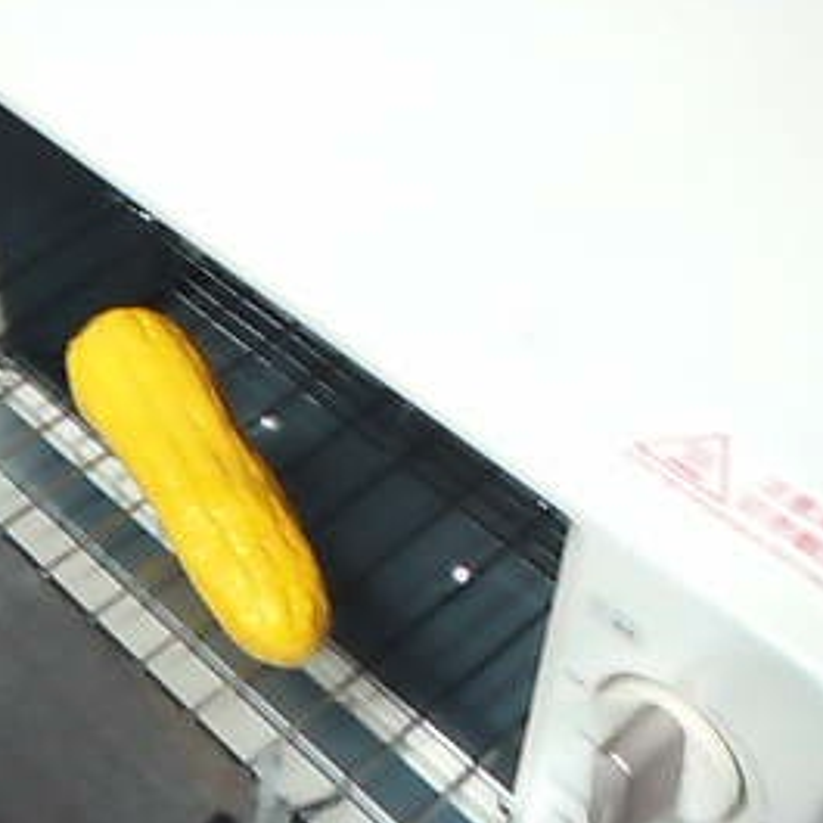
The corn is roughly 1.4 inches across.
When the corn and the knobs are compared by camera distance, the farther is the corn.
